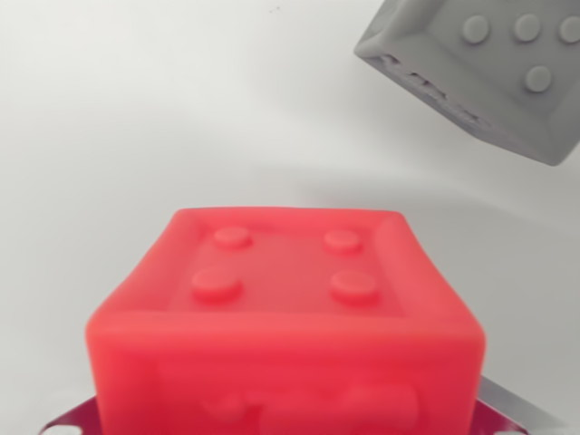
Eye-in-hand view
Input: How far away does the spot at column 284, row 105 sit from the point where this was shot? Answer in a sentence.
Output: Relative to the camera, the spot at column 284, row 105 sits at a depth of 0.163 m.
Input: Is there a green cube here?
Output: No, there isn't one.
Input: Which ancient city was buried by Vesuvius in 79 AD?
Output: Pompeii was buried when Vesuvius erupted in 79 AD.
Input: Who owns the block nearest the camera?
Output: The photo can't tell me who owns it.
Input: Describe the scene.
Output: A red block with four round bumps on its top face fills the lower middle of the view, with parts of what look like gripper fingers at the bottom corners. A grey block with round bumps is partly visible at the upper right. Both are on a plain, pale surface.
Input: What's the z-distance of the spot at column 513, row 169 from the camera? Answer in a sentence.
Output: The distance from the camera to the spot at column 513, row 169 comes out to 0.169 m.
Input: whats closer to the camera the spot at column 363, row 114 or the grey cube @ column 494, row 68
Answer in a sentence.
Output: Of the spot at column 363, row 114 and the grey cube @ column 494, row 68, nearest the camera position is the grey cube @ column 494, row 68.
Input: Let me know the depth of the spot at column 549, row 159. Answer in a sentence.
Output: From the lens, the spot at column 549, row 159 is about 0.116 m away.
